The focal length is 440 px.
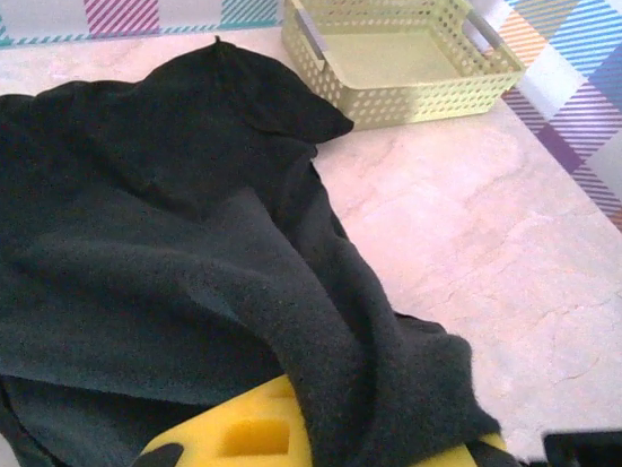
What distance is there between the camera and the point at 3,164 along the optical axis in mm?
395

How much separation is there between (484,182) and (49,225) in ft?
1.622

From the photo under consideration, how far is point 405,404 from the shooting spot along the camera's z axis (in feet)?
0.234

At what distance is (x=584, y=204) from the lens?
60.2 cm

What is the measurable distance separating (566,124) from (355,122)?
1.246ft

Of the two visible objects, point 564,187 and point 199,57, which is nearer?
point 199,57

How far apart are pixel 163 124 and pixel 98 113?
0.203 feet

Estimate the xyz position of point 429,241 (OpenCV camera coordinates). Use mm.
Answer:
(134, 9, 498)

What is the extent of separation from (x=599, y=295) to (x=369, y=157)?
32.1 centimetres

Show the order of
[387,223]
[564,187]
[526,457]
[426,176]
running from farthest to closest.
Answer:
1. [564,187]
2. [426,176]
3. [387,223]
4. [526,457]

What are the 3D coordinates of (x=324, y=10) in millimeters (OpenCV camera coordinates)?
(20, -317, 623)

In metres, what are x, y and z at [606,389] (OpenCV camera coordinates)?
(0.306, 0.161, 0.450)

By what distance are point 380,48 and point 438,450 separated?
69.4cm

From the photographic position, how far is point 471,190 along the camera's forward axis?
56.0cm

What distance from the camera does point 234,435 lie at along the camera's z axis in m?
0.071

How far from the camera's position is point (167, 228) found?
0.389 m

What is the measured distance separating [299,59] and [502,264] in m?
0.363

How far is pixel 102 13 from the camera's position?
54.5 centimetres

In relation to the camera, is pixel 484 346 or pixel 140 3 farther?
pixel 140 3

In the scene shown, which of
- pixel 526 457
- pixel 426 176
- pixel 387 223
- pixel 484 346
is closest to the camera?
pixel 526 457

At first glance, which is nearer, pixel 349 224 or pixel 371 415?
pixel 371 415

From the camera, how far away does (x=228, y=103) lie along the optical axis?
1.658 ft

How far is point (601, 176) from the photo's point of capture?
662mm
